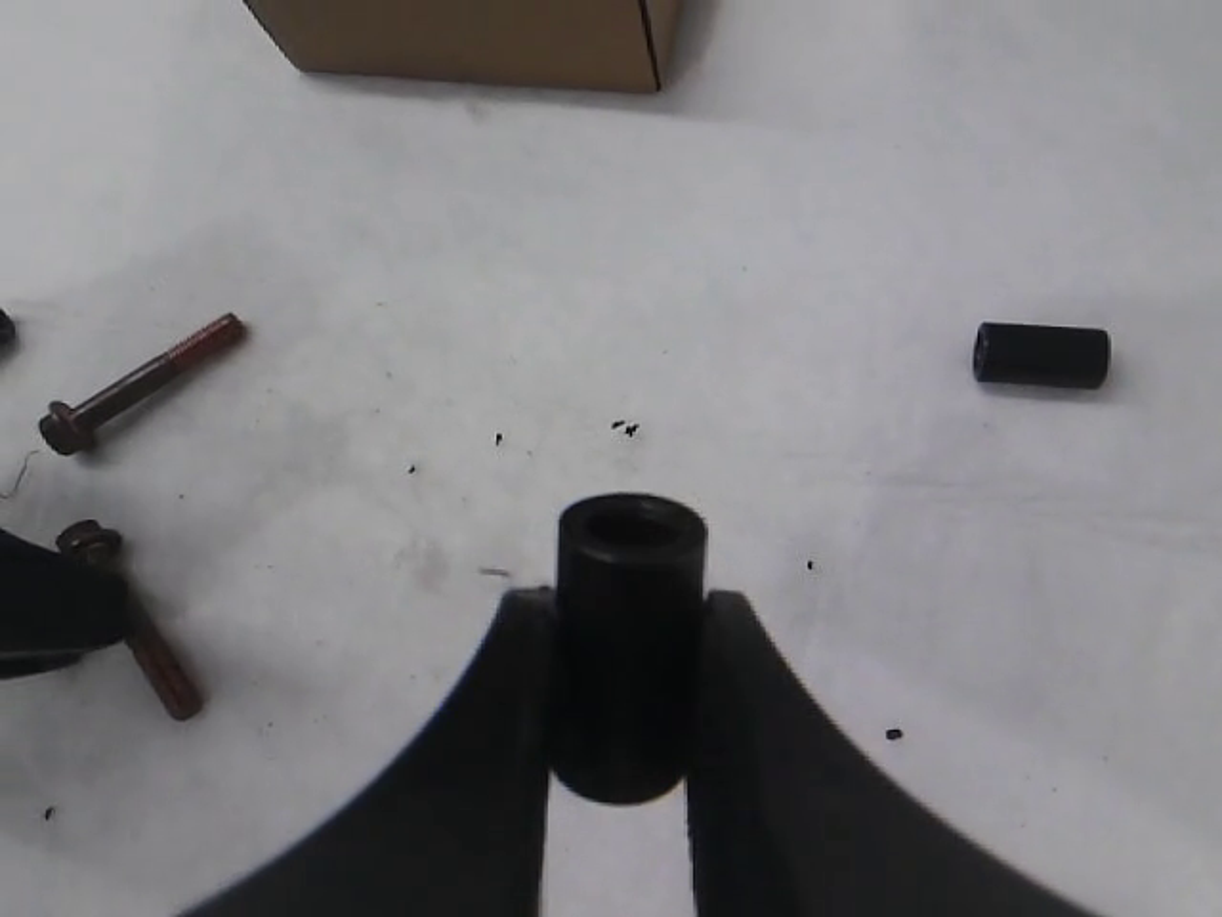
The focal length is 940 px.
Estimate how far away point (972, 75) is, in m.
0.324
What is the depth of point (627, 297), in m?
0.317
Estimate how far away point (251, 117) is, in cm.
36.7
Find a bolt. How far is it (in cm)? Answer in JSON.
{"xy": [69, 428], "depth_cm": 31.8}
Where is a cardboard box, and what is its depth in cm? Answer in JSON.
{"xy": [524, 42], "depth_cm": 33.0}
